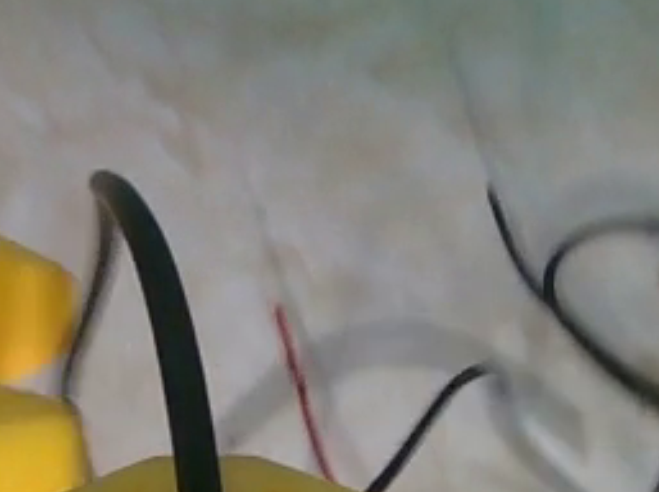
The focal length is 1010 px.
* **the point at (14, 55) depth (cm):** 44.8
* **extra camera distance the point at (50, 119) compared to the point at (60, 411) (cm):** 31.1
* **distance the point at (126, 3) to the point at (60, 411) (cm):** 34.1
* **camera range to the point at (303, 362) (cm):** 37.2
